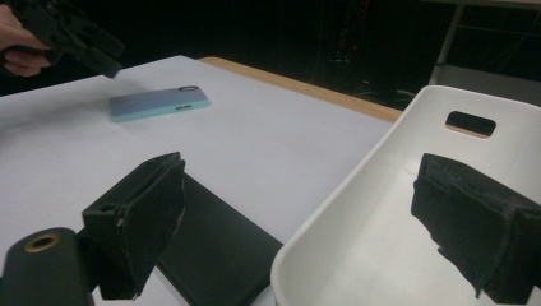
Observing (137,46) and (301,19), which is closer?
(137,46)

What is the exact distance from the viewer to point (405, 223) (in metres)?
0.247

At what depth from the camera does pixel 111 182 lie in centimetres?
29.1

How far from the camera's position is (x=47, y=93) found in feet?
1.567

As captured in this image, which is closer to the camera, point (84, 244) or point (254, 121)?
point (84, 244)

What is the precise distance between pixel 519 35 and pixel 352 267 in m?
1.812

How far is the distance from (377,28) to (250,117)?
1771mm

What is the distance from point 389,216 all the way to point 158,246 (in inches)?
9.04

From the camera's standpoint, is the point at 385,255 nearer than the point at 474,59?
Yes

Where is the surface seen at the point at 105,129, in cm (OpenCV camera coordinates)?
(-22.8, -3.2, 38.3)

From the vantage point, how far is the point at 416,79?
1947 millimetres

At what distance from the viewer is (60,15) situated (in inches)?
13.10

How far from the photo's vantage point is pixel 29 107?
1.425 feet

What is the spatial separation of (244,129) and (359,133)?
0.524 feet

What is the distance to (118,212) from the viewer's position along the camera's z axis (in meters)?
0.060

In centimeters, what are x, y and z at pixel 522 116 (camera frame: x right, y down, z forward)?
(22.3, -3.2, 24.3)

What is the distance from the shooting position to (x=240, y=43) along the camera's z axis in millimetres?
1592

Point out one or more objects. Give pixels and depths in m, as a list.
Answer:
- black phone case (218, 246): 0.217 m
